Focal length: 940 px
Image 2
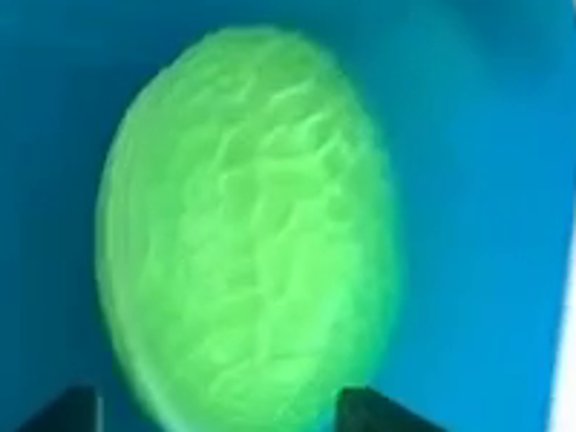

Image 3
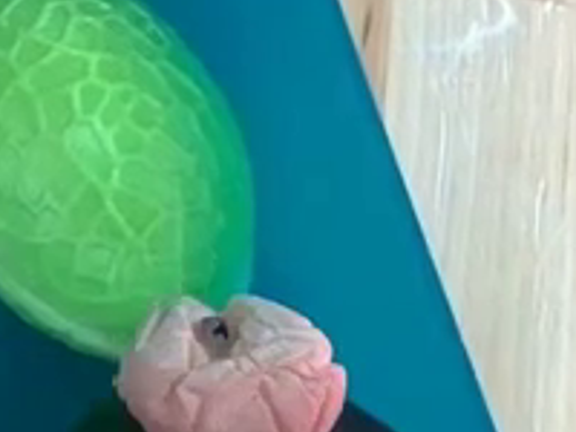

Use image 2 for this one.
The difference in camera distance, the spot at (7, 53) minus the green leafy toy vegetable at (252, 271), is 4 centimetres.
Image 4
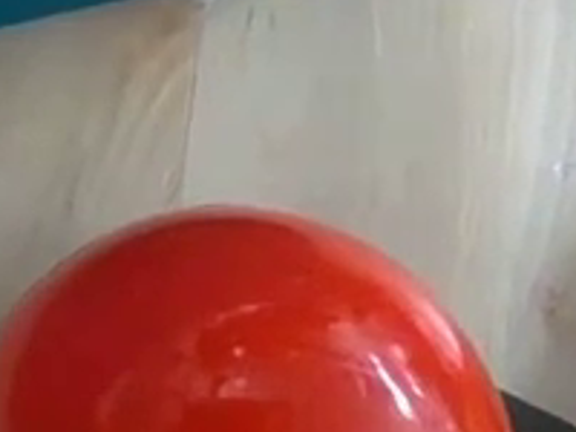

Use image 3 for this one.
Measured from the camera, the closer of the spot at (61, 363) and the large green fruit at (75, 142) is the large green fruit at (75, 142).
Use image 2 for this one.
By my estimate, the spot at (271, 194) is 14 centimetres from the camera.
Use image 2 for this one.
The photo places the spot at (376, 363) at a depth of 15 centimetres.
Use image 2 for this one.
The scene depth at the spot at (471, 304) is 14 centimetres.
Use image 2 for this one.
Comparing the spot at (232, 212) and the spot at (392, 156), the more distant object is the spot at (392, 156).
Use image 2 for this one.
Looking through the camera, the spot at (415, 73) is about 16 centimetres away.
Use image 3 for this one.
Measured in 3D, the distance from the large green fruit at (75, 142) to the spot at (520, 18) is 12 centimetres.
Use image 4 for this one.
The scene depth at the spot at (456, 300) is 13 centimetres.
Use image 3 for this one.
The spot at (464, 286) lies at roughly 20 centimetres from the camera.
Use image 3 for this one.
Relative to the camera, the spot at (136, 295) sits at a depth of 14 centimetres.
